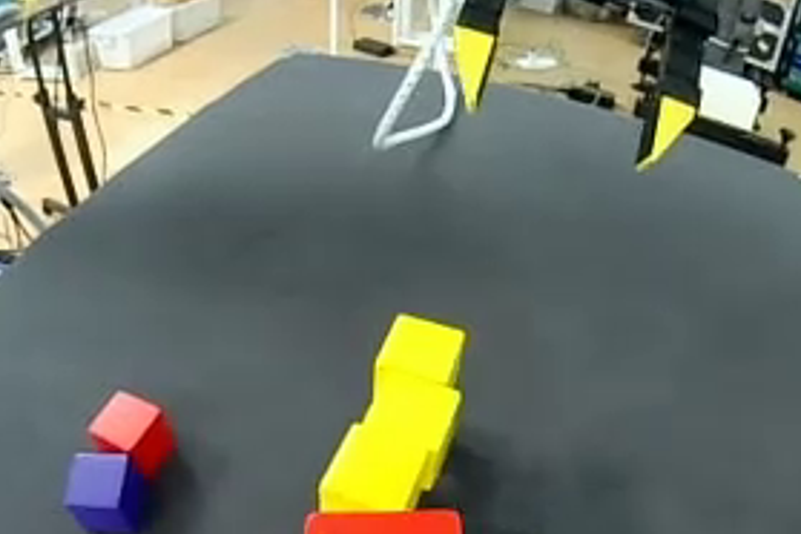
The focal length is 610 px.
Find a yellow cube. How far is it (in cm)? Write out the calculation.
Position in the image: (374, 475)
Endpoints: (328, 466), (423, 466)
Size in the image = 423 - 328 = 95 px
True size ≈ 3.3 cm
Depth = focal length × true size / size in the image = 610 × 3.3 / 95 = 21.2 cm
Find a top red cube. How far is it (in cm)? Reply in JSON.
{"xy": [133, 429], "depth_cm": 28.2}
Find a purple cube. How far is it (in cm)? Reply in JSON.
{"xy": [107, 489], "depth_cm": 25.6}
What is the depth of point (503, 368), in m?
0.363
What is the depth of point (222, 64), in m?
2.614
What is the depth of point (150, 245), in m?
0.431
